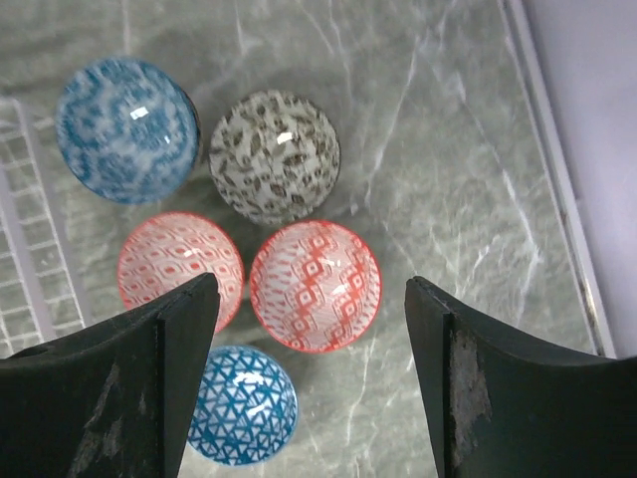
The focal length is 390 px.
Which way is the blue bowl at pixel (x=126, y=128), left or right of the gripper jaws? left
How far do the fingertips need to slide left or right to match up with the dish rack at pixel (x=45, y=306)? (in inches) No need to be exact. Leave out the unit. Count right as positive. -9
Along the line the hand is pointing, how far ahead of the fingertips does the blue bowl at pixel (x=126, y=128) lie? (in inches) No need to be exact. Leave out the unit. 9
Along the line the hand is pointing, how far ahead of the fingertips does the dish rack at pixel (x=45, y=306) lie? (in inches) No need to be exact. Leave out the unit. 3
